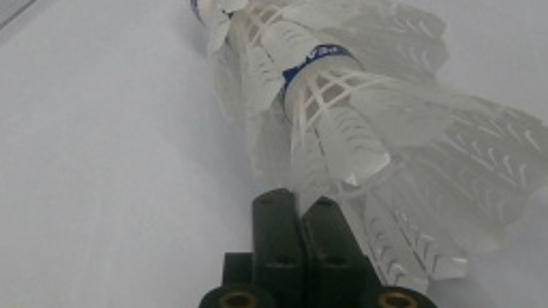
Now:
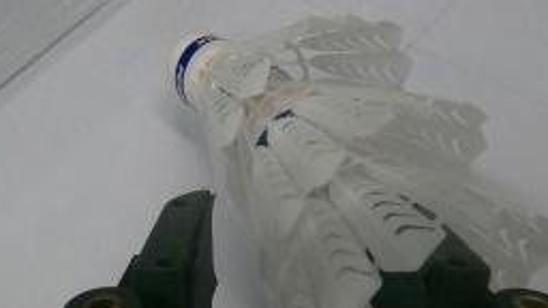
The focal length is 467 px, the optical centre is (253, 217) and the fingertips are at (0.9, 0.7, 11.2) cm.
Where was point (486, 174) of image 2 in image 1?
[450, 84]
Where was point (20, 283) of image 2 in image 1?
[55, 161]
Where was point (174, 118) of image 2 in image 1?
[188, 30]
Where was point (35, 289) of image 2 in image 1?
[68, 167]
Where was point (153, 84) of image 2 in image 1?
out of view
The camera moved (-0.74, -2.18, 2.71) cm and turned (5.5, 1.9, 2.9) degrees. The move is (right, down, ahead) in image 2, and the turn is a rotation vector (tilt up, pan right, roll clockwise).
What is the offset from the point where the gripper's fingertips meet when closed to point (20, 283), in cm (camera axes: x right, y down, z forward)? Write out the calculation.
Same point in image 1: (55, 161)
Lens distortion: small
Corrected for the turn = (55, 161) rotated by (-5.5, -1.9, -2.9) degrees = (36, 216)
Parallax in y = 216 - 283 = -67 px
Pixels from centre = 216 - 217 = -1 px
Depth = (focal length * move down - pixels from centre * move ahead) / parallax = (467 * (-2.18) - (-1) * 2.71) / (-67) = (-1018.06 - (-2.71)) / (-67) = -1015.35 / (-67) = 15.2 cm
Right of the camera = (x - centre x) * depth / focal length = (20 - 253) * 15.2 / 467 = -7.6 cm
Down from the camera = (y - centre y) * depth / focal length = (283 - 217) * 15.2 / 467 = 2.1 cm
Offset = (right, down, depth) - fingertips = (-7.6, 2.1, 15.2) - (0.9, 0.7, 11.2) = (-8.5, 1.4, 4.0) cm
If I closed now, would that point be between the fingertips? no
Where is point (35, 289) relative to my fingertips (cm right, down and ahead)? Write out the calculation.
Same point in image 1: (68, 167)
Lens distortion: small
Corrected for the turn = (68, 167) rotated by (-5.5, -1.9, -2.9) degrees = (50, 222)
Parallax in y = 222 - 289 = -67 px
Pixels from centre = 222 - 217 = 5 px
Depth = (focal length * move down - pixels from centre * move ahead) / parallax = (467 * (-2.18) - 5 * 2.71) / (-67) = (-1018.06 - 13.55) / (-67) = -1031.61 / (-67) = 15.4 cm
Right of the camera = (x - centre x) * depth / focal length = (35 - 253) * 15.4 / 467 = -7.2 cm
Down from the camera = (y - centre y) * depth / focal length = (289 - 217) * 15.4 / 467 = 2.4 cm
Offset = (right, down, depth) - fingertips = (-7.2, 2.4, 15.4) - (0.9, 0.7, 11.2) = (-8.1, 1.7, 4.2) cm
If I closed now, would that point be between the fingertips? no
